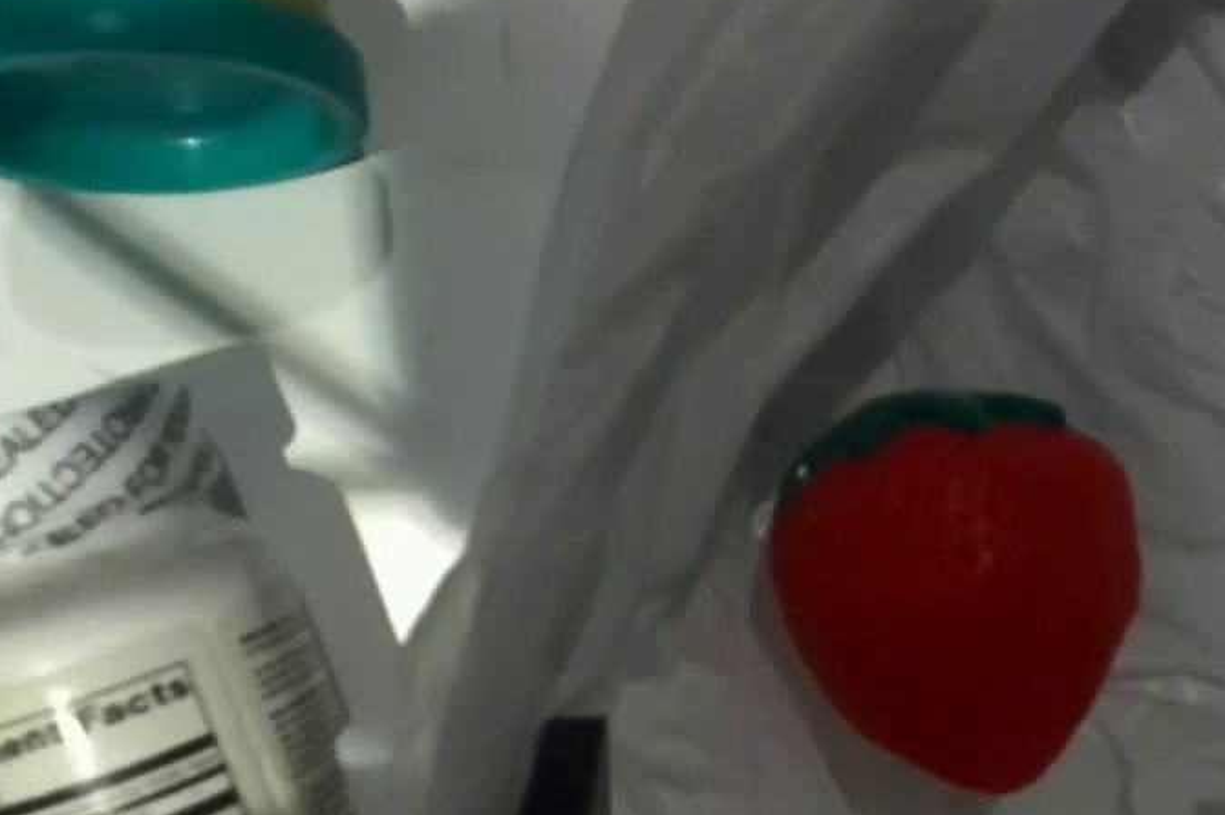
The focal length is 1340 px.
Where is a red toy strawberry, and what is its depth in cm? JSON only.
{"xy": [955, 525], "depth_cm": 15.5}
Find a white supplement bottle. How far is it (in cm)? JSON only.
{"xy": [117, 695], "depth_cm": 14.3}
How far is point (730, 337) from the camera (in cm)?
18.2
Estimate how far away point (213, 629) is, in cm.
14.8
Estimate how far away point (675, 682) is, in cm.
19.2
